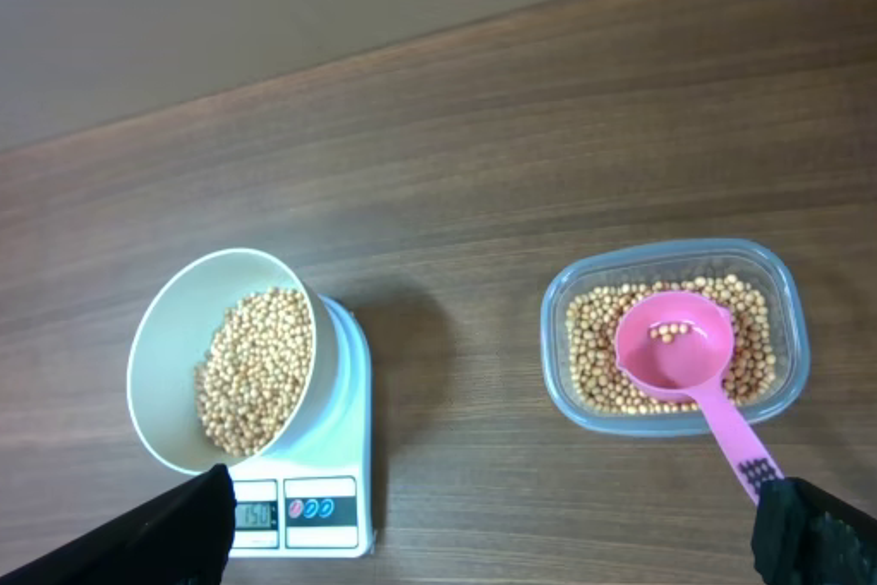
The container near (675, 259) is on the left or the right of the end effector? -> With respect to the fingers, the container near (675, 259) is located on the right.
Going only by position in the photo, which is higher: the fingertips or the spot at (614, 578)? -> The fingertips are higher in the photo.
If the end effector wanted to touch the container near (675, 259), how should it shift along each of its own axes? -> The TCP reaches the container near (675, 259) after a tool-frame translation of 111 mm right, 58 mm down and 275 mm forward.
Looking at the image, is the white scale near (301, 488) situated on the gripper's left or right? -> The lateral correction needed for the white scale near (301, 488) is to the left.
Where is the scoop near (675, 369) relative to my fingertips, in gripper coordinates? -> Measured from the fingertips in gripper coordinates, the scoop near (675, 369) lies 114 mm right, 129 mm down and 252 mm forward.
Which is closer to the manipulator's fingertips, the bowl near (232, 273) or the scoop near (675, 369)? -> Looking at the bowl near (232, 273) and the scoop near (675, 369), the one closer to the robot's fingers is the scoop.
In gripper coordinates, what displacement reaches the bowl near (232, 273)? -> The fingertips will meet the bowl near (232, 273) after a gripper-frame move of 223 mm left, 97 mm down and 345 mm forward.
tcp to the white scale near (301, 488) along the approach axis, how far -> The gripper's remaining advance to be level with the white scale near (301, 488) is 272 mm.
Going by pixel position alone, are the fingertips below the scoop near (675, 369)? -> Yes.
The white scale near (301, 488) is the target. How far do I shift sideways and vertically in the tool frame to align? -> The in-plane displacement from the gripper axis to the white scale near (301, 488) amounts to 166 mm left and 255 mm down.
